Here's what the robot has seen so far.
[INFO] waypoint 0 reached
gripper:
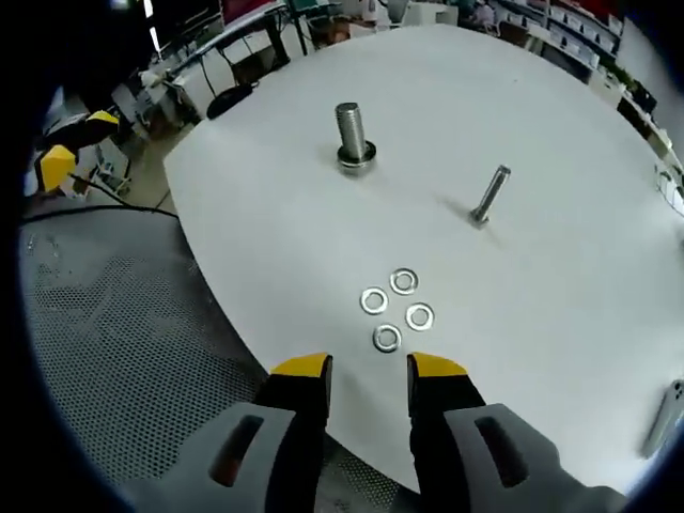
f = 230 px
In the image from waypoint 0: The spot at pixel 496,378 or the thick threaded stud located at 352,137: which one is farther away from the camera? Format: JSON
{"answer": "thick threaded stud located at 352,137"}
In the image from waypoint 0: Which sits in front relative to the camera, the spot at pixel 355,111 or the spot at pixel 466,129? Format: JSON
{"answer": "spot at pixel 355,111"}
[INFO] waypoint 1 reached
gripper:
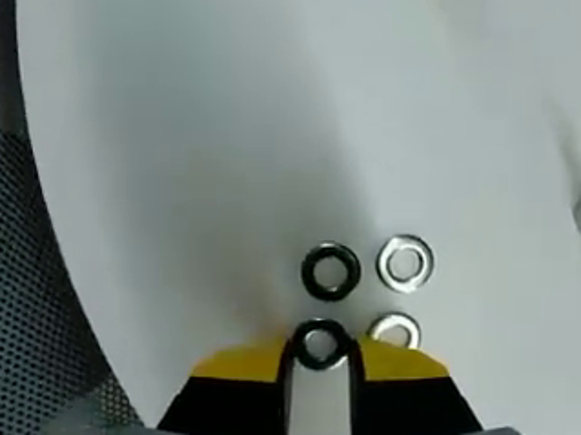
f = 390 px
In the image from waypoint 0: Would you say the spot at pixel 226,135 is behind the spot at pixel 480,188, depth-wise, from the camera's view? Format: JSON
{"answer": true}
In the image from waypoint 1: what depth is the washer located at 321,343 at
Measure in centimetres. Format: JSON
{"answer_cm": 12.9}
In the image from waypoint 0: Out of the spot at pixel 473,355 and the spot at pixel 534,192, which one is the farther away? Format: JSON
{"answer": "spot at pixel 534,192"}
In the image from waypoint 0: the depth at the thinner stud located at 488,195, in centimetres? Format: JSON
{"answer_cm": 13.3}
